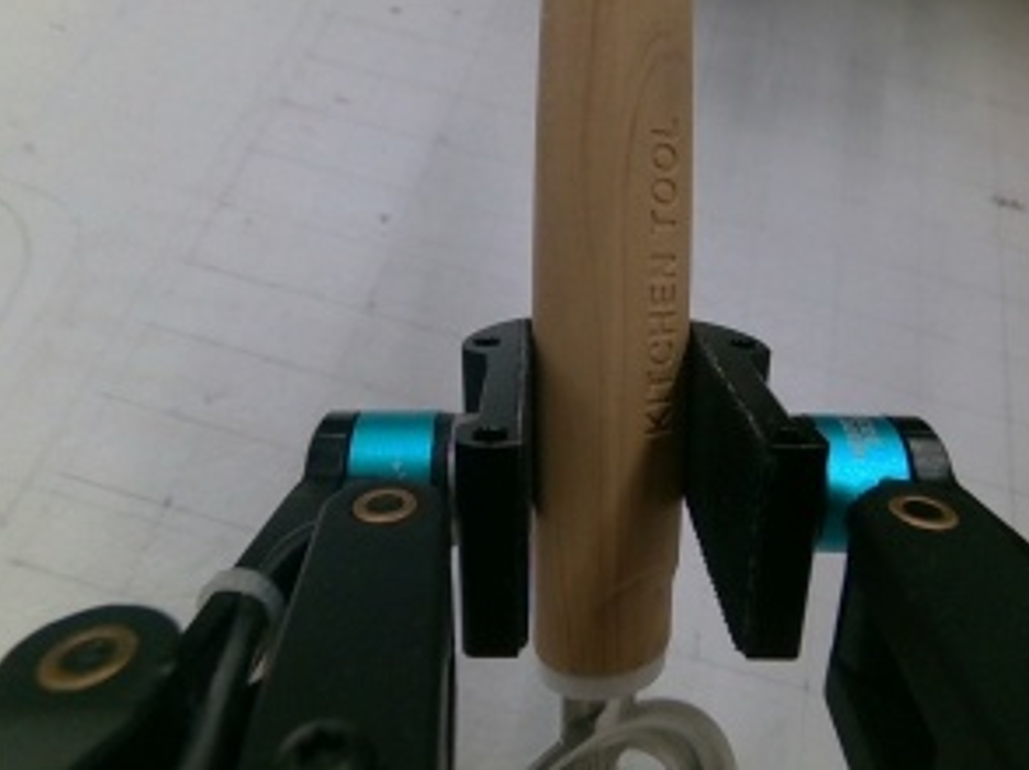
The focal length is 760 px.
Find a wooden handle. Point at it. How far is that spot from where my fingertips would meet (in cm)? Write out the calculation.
Where the fingertips would meet: pixel (604, 393), depth ≈ 11.2 cm
Wooden handle: pixel (614, 22), depth ≈ 8.9 cm
Forward = object depth - fingertip depth = 8.9 - 11.2 = -2.3 cm
Right of the fingertips ≈ -0.1 cm
Down from the fingertips ≈ -4.5 cm
Straight-line distance = sqrt(forward^2 + right^2 + down^2) = sqrt((-2.3)^2 + (-0.1)^2 + (-4.5)^2) = 5.1 cm
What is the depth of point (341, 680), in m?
0.049
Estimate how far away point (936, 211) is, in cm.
22.6
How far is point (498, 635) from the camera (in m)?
0.081
